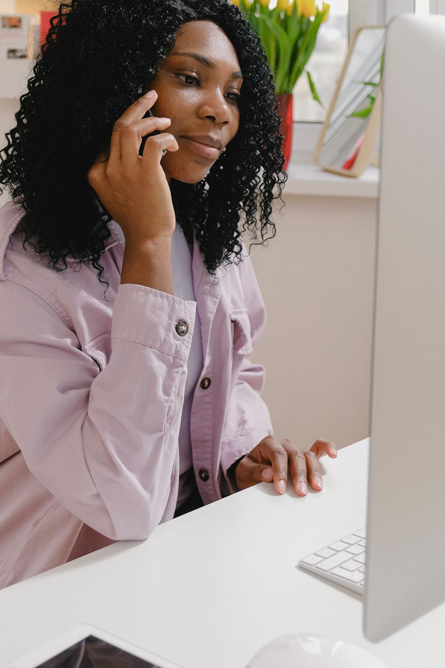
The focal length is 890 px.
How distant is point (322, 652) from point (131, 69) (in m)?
0.73

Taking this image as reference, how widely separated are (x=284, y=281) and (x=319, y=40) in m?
0.73

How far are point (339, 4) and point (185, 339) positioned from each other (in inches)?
72.2

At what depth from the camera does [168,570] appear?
90 centimetres

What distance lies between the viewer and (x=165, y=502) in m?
1.05

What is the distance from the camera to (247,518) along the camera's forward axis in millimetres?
1024

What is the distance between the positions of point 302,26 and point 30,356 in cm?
158

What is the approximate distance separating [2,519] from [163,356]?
0.30m

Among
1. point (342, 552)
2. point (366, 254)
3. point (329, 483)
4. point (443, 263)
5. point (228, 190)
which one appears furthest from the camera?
point (366, 254)

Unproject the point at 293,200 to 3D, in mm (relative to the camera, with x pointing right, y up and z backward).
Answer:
(189, 356, -2367)

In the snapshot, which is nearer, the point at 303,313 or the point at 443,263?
the point at 443,263

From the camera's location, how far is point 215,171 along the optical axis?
4.62ft

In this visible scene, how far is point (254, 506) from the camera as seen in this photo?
41.8 inches

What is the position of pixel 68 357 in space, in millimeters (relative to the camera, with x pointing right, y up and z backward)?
(-178, -27, -1030)

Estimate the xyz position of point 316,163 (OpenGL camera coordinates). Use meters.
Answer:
(0.27, 0.48, -2.50)

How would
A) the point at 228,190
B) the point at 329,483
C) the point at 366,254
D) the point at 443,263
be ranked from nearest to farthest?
the point at 443,263 → the point at 329,483 → the point at 228,190 → the point at 366,254

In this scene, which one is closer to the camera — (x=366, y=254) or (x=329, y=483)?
(x=329, y=483)

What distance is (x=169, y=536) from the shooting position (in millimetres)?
978

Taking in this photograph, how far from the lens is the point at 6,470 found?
111cm

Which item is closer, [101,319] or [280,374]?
[101,319]

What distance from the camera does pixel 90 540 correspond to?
1076 mm

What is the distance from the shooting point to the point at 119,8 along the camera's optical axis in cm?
113

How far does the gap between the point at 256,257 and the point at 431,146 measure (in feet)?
6.26
